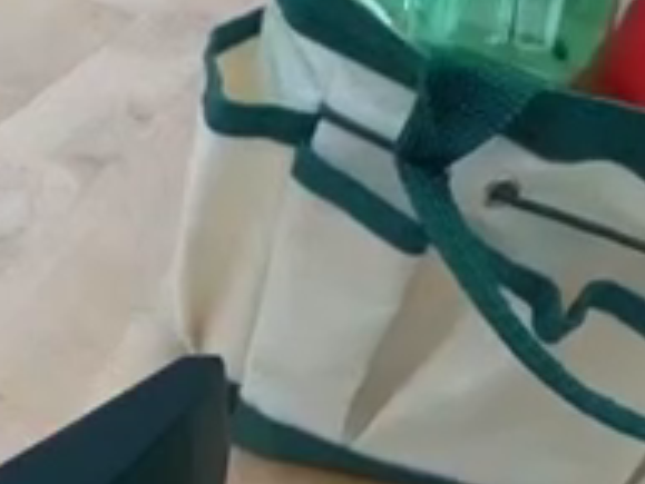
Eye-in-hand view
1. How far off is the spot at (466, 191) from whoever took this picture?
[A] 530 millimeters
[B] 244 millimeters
[B] 244 millimeters
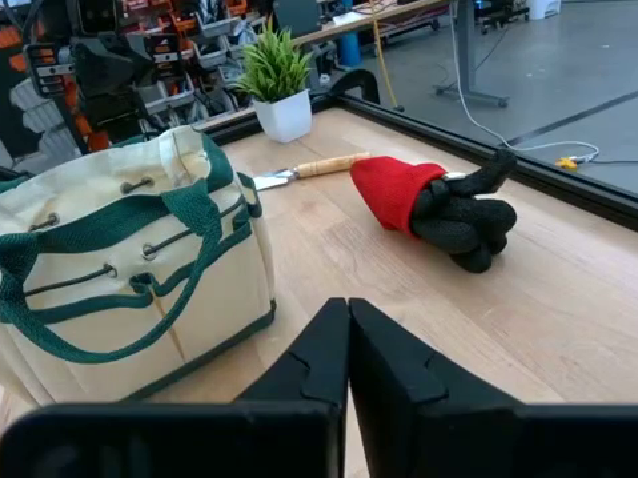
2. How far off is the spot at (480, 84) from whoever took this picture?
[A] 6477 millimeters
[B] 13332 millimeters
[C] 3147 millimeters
[C] 3147 millimeters
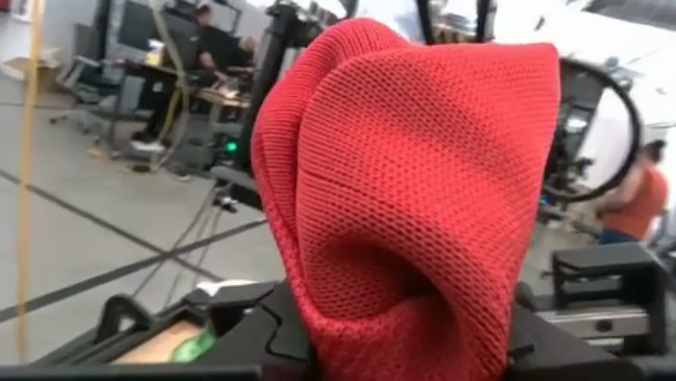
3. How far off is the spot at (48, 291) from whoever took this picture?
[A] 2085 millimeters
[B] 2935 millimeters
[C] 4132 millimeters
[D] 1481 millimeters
[A] 2085 millimeters
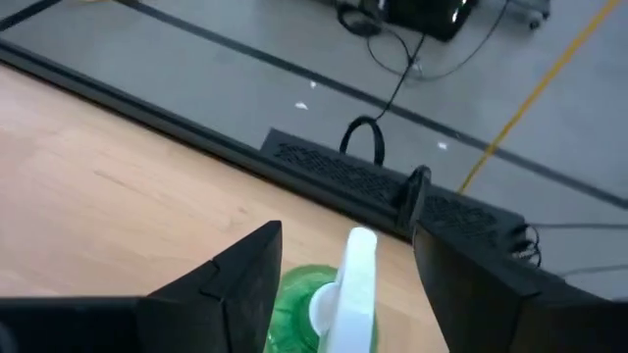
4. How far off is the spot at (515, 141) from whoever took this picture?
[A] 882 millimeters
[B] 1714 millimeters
[B] 1714 millimeters
